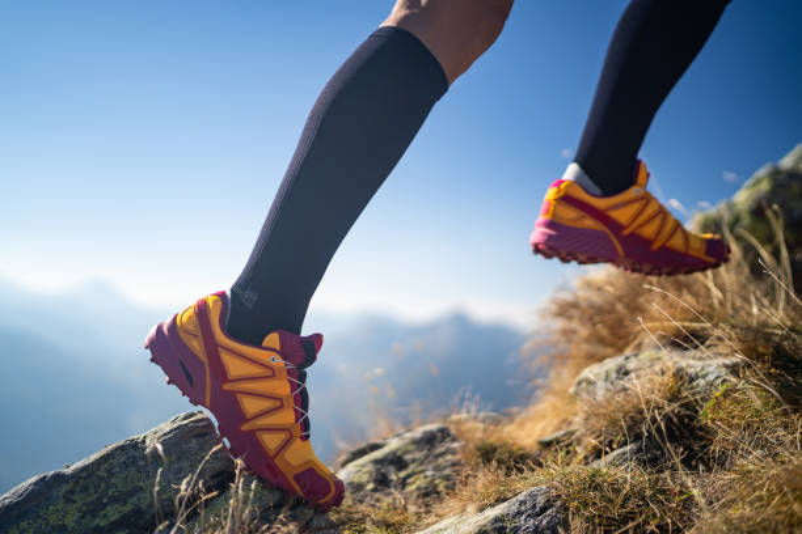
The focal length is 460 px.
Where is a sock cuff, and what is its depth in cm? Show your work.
Position in the image: (418, 54)
Endpoints: (381, 26), (447, 85)
Apparent span = sqrt((447 - 381)**2 + (85 - 26)**2) = 89 px
True span ~ 9.0 cm
Distance = focal length * true span / apparent span = 460 * 9.0 / 89 = 46.5 cm
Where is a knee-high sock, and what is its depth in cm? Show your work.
Position in the image: (336, 177)
Endpoints: (241, 339), (414, 38)
Apparent span = sqrt((414 - 241)**2 + (339 - 38)**2) = 347 px
True span ~ 35.5 cm
Distance = focal length * true span / apparent span = 460 * 35.5 / 347 = 47.1 cm
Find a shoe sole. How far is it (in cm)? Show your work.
Position in the image: (218, 406)
Endpoints: (150, 333), (323, 511)
Apparent span = sqrt((323 - 150)**2 + (511 - 333)**2) = 248 px
True span ~ 28.6 cm
Distance = focal length * true span / apparent span = 460 * 28.6 / 248 = 53.0 cm
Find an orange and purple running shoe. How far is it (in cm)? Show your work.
Position in the image: (250, 394)
Endpoints: (180, 313), (340, 501)
Apparent span = sqrt((340 - 180)**2 + (501 - 313)**2) = 247 px
True span ~ 28.2 cm
Distance = focal length * true span / apparent span = 460 * 28.2 / 247 = 52.5 cm
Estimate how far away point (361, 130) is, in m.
0.46
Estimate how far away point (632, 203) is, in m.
0.66
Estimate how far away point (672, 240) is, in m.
0.68
